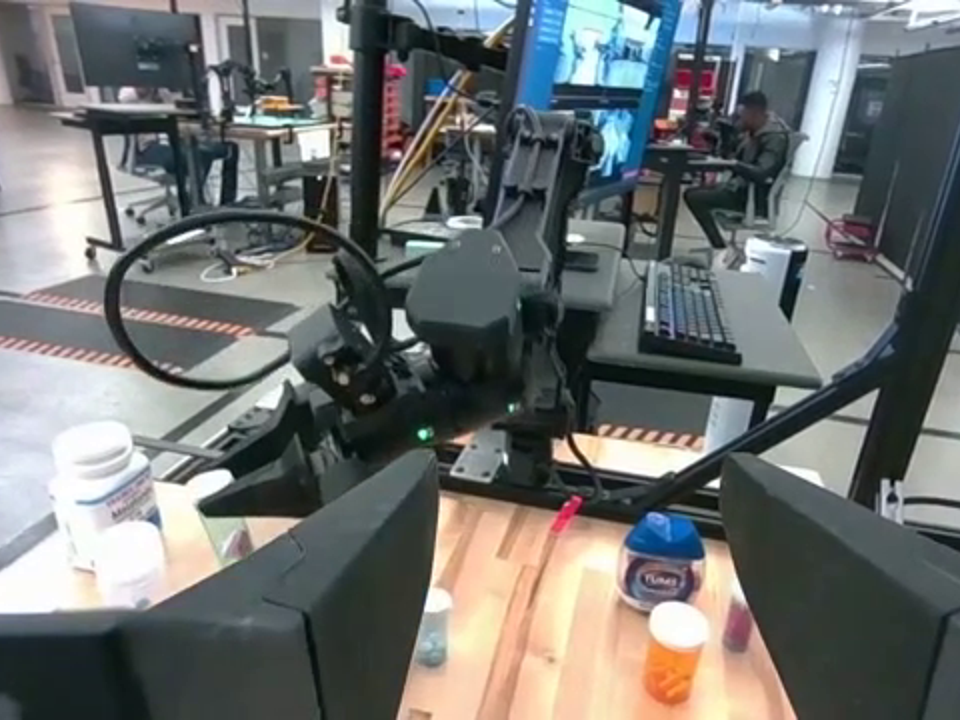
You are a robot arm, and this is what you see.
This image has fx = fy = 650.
Input: Are the jaws nearer the white bottle @ (103,483) or the orange bottle @ (675,623)?
Output: white bottle
